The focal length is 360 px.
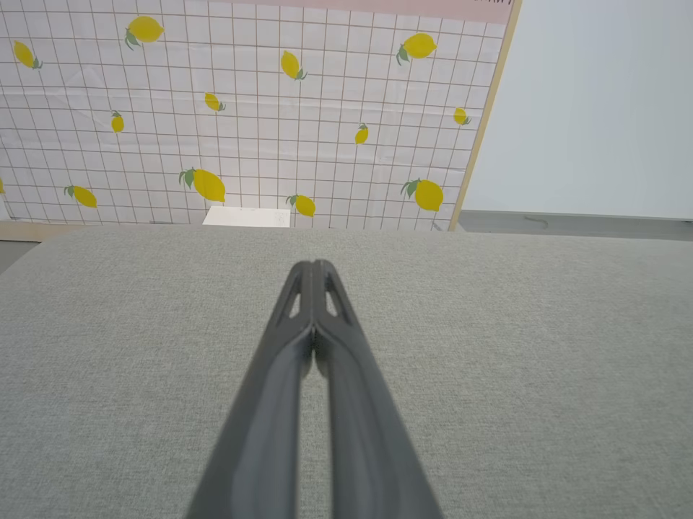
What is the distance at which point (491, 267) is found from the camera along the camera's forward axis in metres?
0.41

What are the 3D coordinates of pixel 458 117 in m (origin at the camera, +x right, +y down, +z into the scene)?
(0.264, -0.345, 0.880)

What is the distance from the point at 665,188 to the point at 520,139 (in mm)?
587

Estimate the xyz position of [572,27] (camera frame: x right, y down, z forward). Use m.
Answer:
(0.583, -0.602, 0.952)

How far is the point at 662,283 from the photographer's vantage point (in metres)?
0.43

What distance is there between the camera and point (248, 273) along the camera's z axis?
359mm

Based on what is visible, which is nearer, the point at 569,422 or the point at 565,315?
the point at 569,422

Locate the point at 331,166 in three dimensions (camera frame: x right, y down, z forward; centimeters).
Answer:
(-4.0, -24.2, 90.8)

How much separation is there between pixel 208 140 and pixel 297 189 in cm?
25.4

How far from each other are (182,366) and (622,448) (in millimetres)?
304

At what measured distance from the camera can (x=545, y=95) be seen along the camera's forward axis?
104.6 centimetres

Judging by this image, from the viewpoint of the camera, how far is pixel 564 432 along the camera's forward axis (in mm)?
254

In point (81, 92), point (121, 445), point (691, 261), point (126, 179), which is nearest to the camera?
point (121, 445)

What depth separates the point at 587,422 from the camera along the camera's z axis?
0.26 m

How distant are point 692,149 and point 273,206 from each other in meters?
1.34

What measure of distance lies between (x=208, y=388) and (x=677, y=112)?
1498 mm

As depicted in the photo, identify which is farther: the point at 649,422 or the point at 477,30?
the point at 477,30

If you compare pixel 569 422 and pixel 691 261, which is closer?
pixel 569 422

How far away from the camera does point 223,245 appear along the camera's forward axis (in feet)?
1.32

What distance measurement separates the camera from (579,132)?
112.5cm

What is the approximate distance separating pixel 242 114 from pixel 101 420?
750 mm

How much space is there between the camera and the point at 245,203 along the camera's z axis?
936 millimetres

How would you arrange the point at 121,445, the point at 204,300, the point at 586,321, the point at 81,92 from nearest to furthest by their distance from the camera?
1. the point at 121,445
2. the point at 204,300
3. the point at 586,321
4. the point at 81,92
